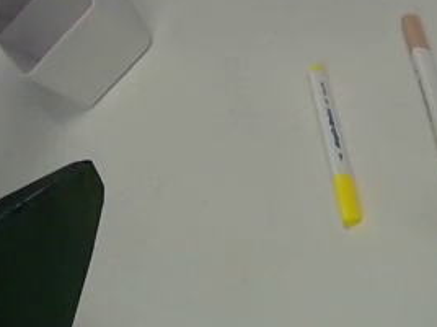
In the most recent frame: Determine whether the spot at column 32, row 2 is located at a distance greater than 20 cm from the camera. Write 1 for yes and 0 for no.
1
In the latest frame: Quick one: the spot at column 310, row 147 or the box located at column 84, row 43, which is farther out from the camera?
box located at column 84, row 43
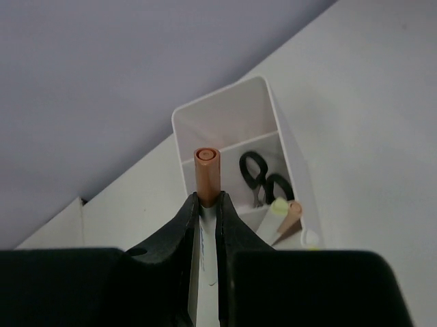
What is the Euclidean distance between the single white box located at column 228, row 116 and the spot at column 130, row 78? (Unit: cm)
22.0
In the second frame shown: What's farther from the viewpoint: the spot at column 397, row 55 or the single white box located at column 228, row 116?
spot at column 397, row 55
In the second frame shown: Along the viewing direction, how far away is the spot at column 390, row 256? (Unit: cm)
22.1
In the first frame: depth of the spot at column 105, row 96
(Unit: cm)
60.5
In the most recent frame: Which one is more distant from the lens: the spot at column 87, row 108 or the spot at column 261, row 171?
spot at column 87, row 108
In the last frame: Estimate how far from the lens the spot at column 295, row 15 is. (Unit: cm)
43.5
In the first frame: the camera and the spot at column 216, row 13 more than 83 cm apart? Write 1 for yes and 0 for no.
0
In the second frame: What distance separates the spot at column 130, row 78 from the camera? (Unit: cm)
40.0
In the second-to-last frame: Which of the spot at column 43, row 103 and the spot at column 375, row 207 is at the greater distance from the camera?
spot at column 43, row 103
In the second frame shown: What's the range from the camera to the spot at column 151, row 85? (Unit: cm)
41.9
